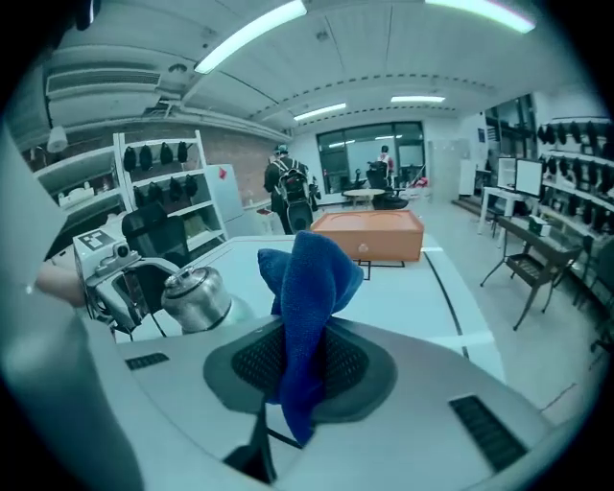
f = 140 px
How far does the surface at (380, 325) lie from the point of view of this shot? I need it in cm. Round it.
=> 17 cm
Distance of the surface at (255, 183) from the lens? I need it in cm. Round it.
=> 344 cm
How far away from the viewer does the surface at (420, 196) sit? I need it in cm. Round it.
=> 345 cm
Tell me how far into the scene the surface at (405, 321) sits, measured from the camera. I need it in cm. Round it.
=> 16 cm
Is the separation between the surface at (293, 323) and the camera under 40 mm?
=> no
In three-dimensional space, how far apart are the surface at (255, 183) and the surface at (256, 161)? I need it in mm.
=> 646 mm
